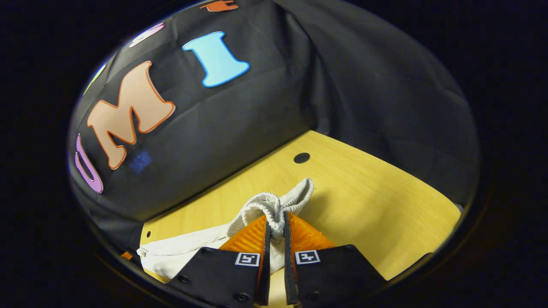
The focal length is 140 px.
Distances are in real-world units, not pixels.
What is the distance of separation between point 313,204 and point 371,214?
0.127 metres

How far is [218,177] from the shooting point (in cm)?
47.5

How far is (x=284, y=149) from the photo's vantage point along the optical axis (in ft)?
1.674

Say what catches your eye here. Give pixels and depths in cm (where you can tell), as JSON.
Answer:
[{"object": "ribbed elastic waistband", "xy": [274, 203]}, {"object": "table", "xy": [364, 193], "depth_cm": 22.9}]

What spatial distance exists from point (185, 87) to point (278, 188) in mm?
456

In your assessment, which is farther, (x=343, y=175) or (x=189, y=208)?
(x=189, y=208)

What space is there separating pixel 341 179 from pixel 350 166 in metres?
0.051

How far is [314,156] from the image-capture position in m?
0.399

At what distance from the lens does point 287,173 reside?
1.292 feet

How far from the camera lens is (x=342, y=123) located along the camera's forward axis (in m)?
0.610

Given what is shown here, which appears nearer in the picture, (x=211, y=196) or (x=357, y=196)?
(x=357, y=196)

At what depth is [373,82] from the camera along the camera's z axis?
35.7cm

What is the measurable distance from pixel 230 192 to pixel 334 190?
0.312 meters

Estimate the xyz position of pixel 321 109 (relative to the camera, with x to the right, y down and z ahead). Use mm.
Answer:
(216, -252, 571)

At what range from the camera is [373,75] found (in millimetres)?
334

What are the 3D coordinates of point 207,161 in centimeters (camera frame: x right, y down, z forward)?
(-22.9, 1.5, 43.1)

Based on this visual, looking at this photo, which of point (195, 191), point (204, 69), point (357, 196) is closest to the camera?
point (357, 196)

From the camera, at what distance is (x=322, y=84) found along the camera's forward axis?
51.9 centimetres
